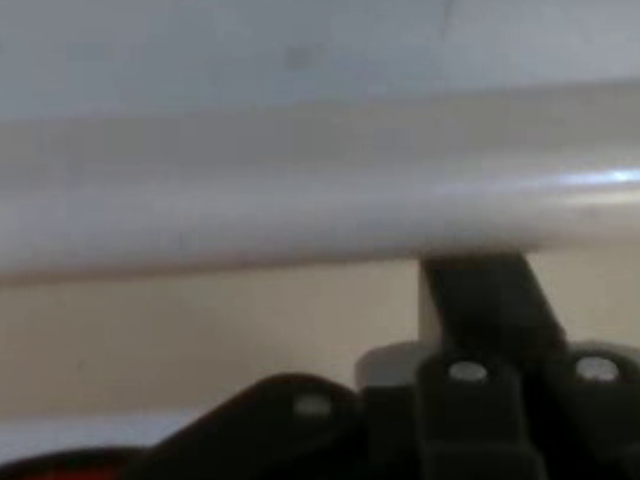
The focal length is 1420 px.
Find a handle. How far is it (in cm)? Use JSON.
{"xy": [171, 185], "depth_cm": 17.6}
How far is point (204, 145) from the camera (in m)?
0.181
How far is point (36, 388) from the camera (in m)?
0.303
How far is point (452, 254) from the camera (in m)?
0.174
